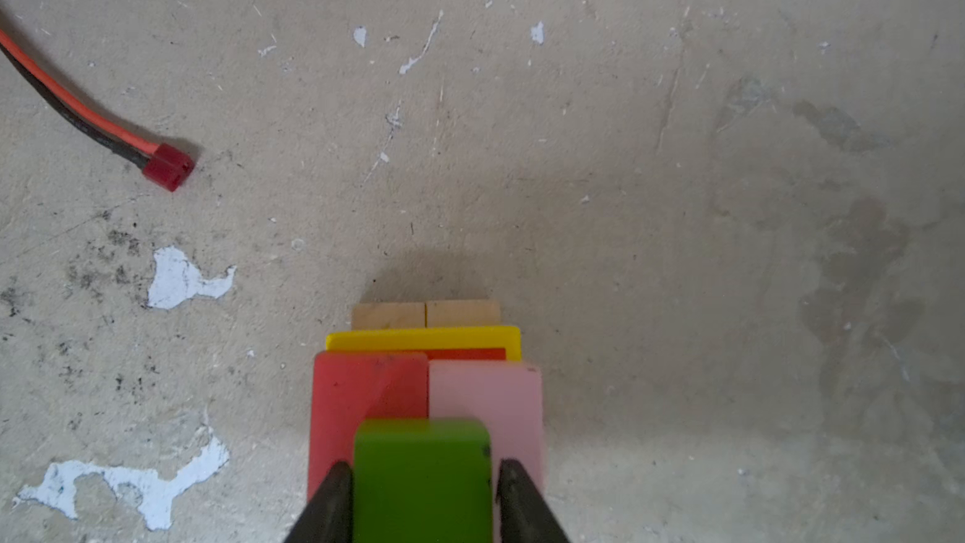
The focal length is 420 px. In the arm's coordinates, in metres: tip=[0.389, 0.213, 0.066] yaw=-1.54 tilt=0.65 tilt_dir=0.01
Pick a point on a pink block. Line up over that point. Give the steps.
Pink block: pixel (493, 392)
Going straight down, the gripper lands at: (419, 487)
Offset right in the image: about 0.020 m
Offset up in the image: about 0.018 m
Image right, in the arm's axes = (cos(yaw), sin(yaw)) = (cos(-1.54), sin(-1.54)) = (0.031, -1.000)
Image up, in the arm's axes = (-sin(yaw), cos(yaw)) = (1.000, 0.031)
Move = offset right * image right + offset up * image up = 0.020 * (0.031, -1.000) + 0.018 * (1.000, 0.031) = (0.019, -0.019) m
Target = tip + move = (0.389, 0.213) + (0.019, -0.019) = (0.408, 0.194) m
Length of the move = sqrt(0.019^2 + (-0.019)^2) = 0.027 m
Lined up already (within 0.02 m)? 0.027 >= 0.02, so no
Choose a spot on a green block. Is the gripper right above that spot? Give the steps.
Green block: pixel (422, 461)
Going straight down, the gripper lands at: (419, 487)
Offset right in the image: about 0.001 m
Offset up in the image: about 0.007 m
Image right, in the arm's axes = (cos(yaw), sin(yaw)) = (cos(-1.54), sin(-1.54)) = (0.031, -1.000)
Image up, in the arm's axes = (-sin(yaw), cos(yaw)) = (1.000, 0.031)
Move = offset right * image right + offset up * image up = 0.001 * (0.031, -1.000) + 0.007 * (1.000, 0.031) = (0.007, -0.001) m
Target = tip + move = (0.389, 0.213) + (0.007, -0.001) = (0.396, 0.212) m
Length of the move = sqrt(0.007^2 + (-0.001)^2) = 0.007 m
Lined up (within 0.02 m)? 0.007 < 0.02, so yes
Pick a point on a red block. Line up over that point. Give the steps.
Red block: pixel (365, 384)
Going straight down, the gripper lands at: (419, 487)
Offset right in the image: about -0.013 m
Offset up in the image: about 0.020 m
Image right, in the arm's axes = (cos(yaw), sin(yaw)) = (cos(-1.54), sin(-1.54)) = (0.031, -1.000)
Image up, in the arm's axes = (-sin(yaw), cos(yaw)) = (1.000, 0.031)
Move = offset right * image right + offset up * image up = -0.013 * (0.031, -1.000) + 0.020 * (1.000, 0.031) = (0.020, 0.014) m
Target = tip + move = (0.389, 0.213) + (0.020, 0.014) = (0.409, 0.227) m
Length of the move = sqrt(0.020^2 + 0.014^2) = 0.024 m
Lined up already (within 0.02 m)? 0.024 >= 0.02, so no
